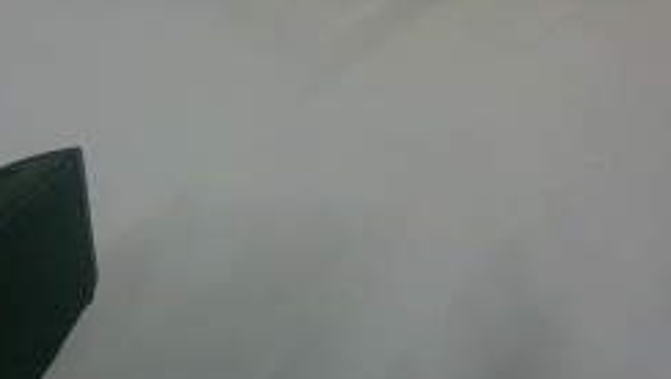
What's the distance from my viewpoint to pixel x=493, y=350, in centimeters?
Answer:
About 14.7 cm
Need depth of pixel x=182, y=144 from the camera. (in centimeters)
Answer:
About 17.4 cm
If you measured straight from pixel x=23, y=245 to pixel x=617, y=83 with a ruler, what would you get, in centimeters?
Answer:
About 19.9 cm
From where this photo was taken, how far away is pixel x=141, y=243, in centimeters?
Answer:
About 15.4 cm
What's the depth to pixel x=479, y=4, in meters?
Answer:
About 0.228 m
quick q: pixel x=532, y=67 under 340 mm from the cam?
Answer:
Yes
